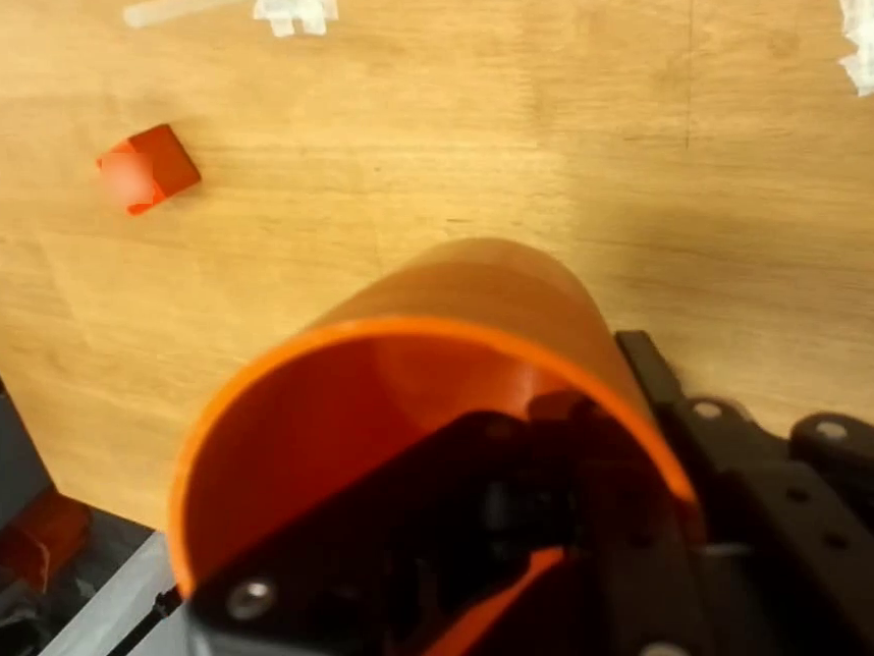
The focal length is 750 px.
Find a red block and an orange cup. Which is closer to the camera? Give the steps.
Red block: pixel (146, 165), depth ≈ 40.1 cm
Orange cup: pixel (435, 353), depth ≈ 18.5 cm
Depths: 18.5 < 40.1
Answer: orange cup
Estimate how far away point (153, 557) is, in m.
1.875
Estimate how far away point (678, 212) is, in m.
0.310
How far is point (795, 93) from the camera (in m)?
0.268
